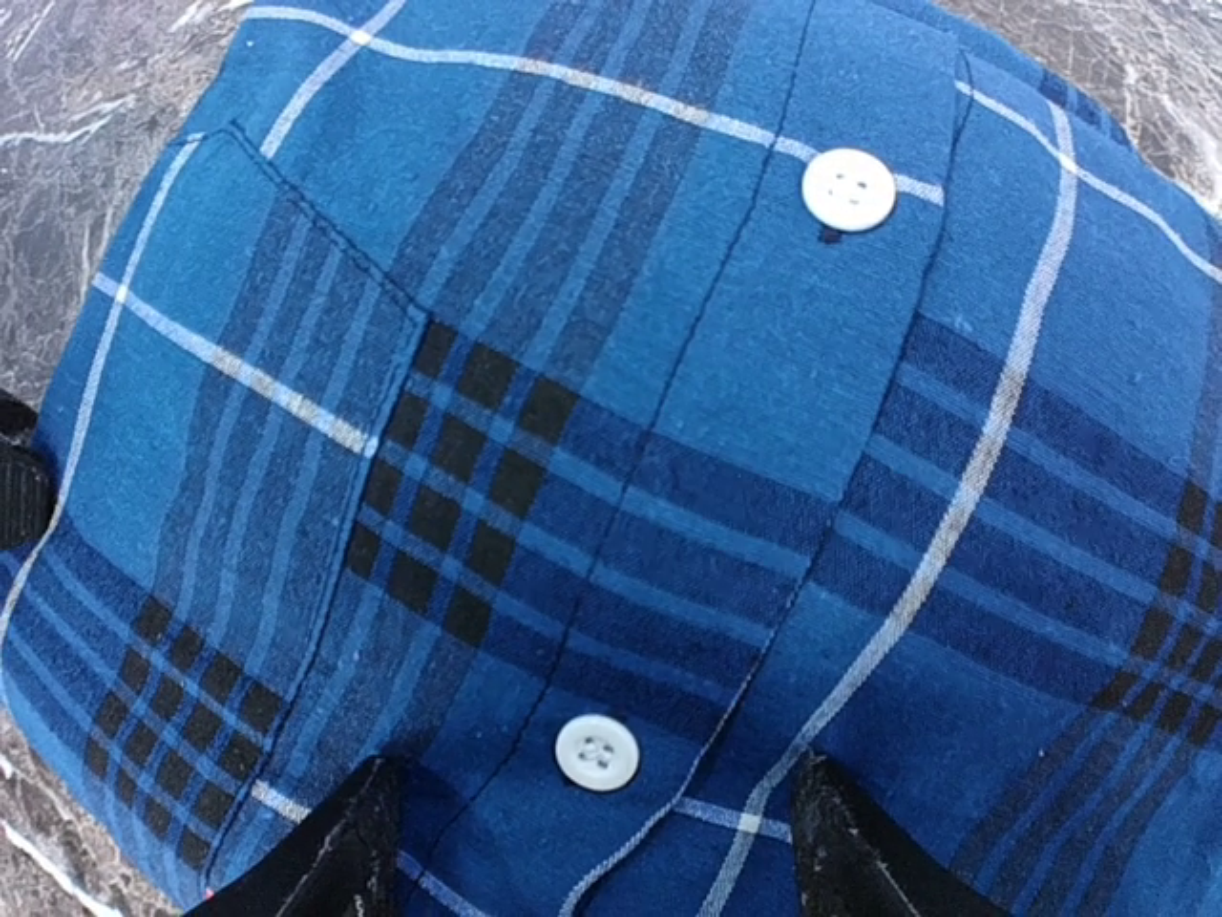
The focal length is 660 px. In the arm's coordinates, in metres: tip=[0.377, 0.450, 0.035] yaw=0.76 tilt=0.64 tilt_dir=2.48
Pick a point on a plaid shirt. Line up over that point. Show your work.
Plaid shirt: pixel (482, 415)
Spot straight below the gripper: (596, 791)
Error right in the picture: about -0.014 m
Error up in the picture: about 0.056 m
Picture right, in the arm's axes = (cos(yaw), sin(yaw)) = (cos(0.76), sin(0.76)) = (0.725, 0.689)
Picture up, in the arm's axes = (-sin(yaw), cos(yaw)) = (-0.689, 0.725)
Move = error right * picture right + error up * picture up = -0.014 * (0.725, 0.689) + 0.056 * (-0.689, 0.725) = (-0.049, 0.031) m
Target = tip + move = (0.377, 0.450) + (-0.049, 0.031) = (0.328, 0.481) m
Distance to move = sqrt((-0.049)^2 + 0.031^2) = 0.058 m
Lined up to begin with (within 0.02 m)? 0.058 >= 0.02, so no
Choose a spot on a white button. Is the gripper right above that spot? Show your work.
White button: pixel (850, 191)
Spot straight below the gripper: (596, 791)
Error right in the picture: about 0.040 m
Error up in the picture: about 0.087 m
Picture right, in the arm's axes = (cos(yaw), sin(yaw)) = (cos(0.76), sin(0.76)) = (0.725, 0.689)
Picture up, in the arm's axes = (-sin(yaw), cos(yaw)) = (-0.689, 0.725)
Move = error right * picture right + error up * picture up = 0.040 * (0.725, 0.689) + 0.087 * (-0.689, 0.725) = (-0.031, 0.091) m
Target = tip + move = (0.377, 0.450) + (-0.031, 0.091) = (0.346, 0.541) m
Distance to move = sqrt((-0.031)^2 + 0.091^2) = 0.096 m
Lined up (within 0.02 m)? 0.096 >= 0.02, so no
